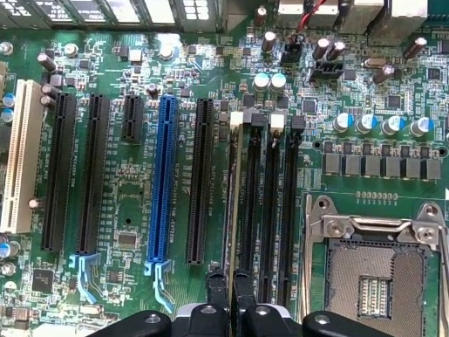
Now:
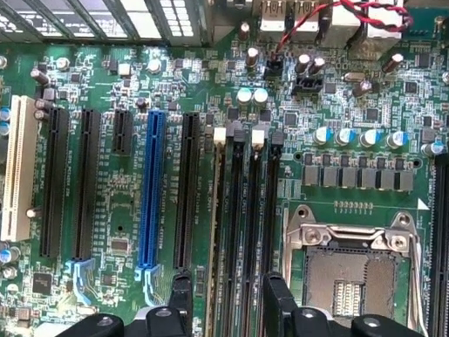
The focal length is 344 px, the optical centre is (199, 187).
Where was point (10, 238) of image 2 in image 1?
[10, 230]
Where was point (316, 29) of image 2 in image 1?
[335, 12]
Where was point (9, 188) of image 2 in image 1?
[10, 176]
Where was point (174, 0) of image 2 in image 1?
out of view
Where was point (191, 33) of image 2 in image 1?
[206, 16]
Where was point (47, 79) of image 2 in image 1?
[54, 65]
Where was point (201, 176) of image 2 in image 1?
[215, 166]
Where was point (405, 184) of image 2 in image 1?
[432, 173]
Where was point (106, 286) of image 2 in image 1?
[112, 284]
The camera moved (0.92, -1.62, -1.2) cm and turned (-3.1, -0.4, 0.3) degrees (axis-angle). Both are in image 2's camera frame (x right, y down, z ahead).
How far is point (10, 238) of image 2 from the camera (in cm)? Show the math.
Match in image 1: (10, 230)
Lens distortion: small
With the camera's turn undone = (10, 230) rotated by (3.1, 0.4, -0.3) degrees = (14, 212)
Parallax in y = 212 − 238 = -26 px
Pixels from centre = 212 − 187 = 25 px
Depth = (focal length × move down − pixels from centre × move ahead) ÷ parallax = (344 × (-1.62) − 25 × (-1.2)) ÷ (-26) = (-557.28 − (-30)) ÷ (-26) = -527.28 ÷ (-26) = 20.3 cm
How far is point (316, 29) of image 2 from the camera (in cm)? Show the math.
Match in image 1: (335, 12)
Lens distortion: small
With the camera's turn undone = (335, 12) rotated by (3.1, 0.4, -0.3) degrees = (341, -13)
Parallax in y = -13 − 29 = -42 px
Pixels from centre = -13 − 187 = -200 px
Depth = (focal length × move down − pixels from centre × move ahead) ÷ parallax = (344 × (-1.62) − (-200) × (-1.2)) ÷ (-42) = (-557.28 − 240) ÷ (-42) = -797.28 ÷ (-42) = 19.0 cm
